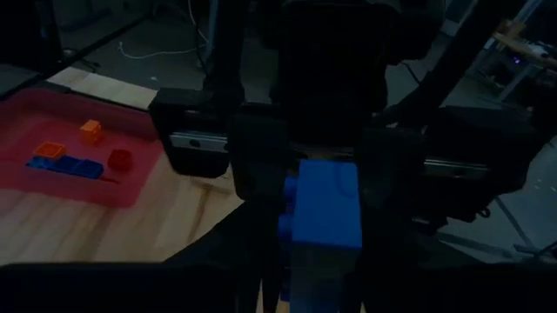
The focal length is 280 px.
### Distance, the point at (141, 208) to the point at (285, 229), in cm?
45.8 centimeters or so.

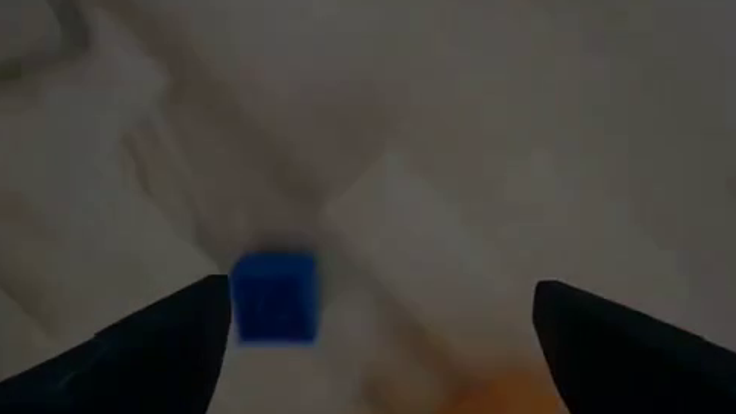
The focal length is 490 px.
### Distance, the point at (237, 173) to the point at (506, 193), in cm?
10.9 centimeters or so.

